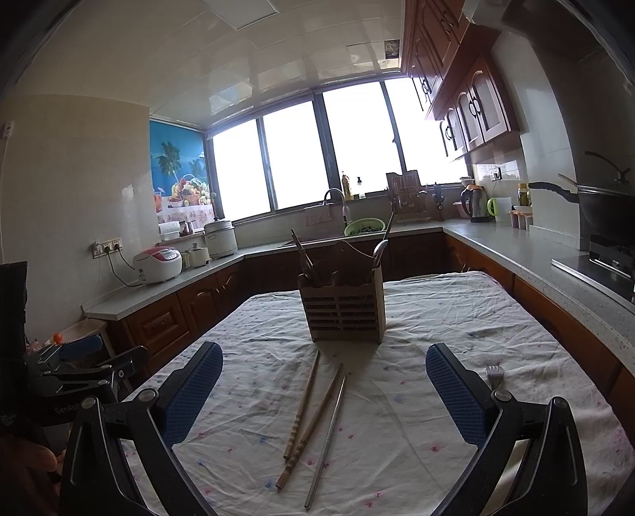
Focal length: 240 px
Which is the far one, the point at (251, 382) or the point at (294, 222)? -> the point at (294, 222)
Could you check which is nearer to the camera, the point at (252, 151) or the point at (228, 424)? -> the point at (228, 424)
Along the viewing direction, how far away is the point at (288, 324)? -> roughly 57.6 centimeters
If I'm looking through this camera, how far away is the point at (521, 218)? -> roughly 88.4 centimeters
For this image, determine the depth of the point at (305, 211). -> roughly 215.1 centimeters
